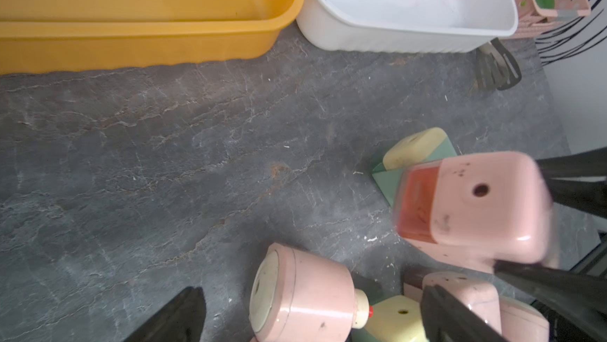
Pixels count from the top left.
How far ahead along the tool axis is the white bin at [377, 5] from the TCP? Use a full sentence.
Answer:
Projected onto the approach axis, the distance from the fingertips to the white bin at [377, 5] comes to 33 cm.
What's the left-right and up-down distance between where the gripper is pointing and the pink sharpener at [308, 305]? Use a full sentence.
Answer:
Getting the TCP in line with the pink sharpener at [308, 305] takes 0 cm left and 5 cm down.
What planar nudge makes the fingers point straight at the white bin at [377, 5]? Use a full sentence.
Answer:
Depth aside, aligning with the white bin at [377, 5] needs a move of 10 cm right and 12 cm up.
Is the yellow bin at [98, 9] positioned to the left or right of the gripper in this frame? Use a full sentence.
Answer:
In this image, the yellow bin at [98, 9] sits on the gripper's left.
How far forward is the pink sharpener at [308, 305], measured from the fingertips along where the gripper points? Use a full sentence.
Answer:
Measured along the approach axis, the fingertips are short of the pink sharpener at [308, 305] by 3 cm.
Along the approach direction, how far is the yellow bin at [98, 9] past the fingertips? Use a full sentence.
Answer:
The along-axis distance from the fingertips to the yellow bin at [98, 9] works out to 17 cm.
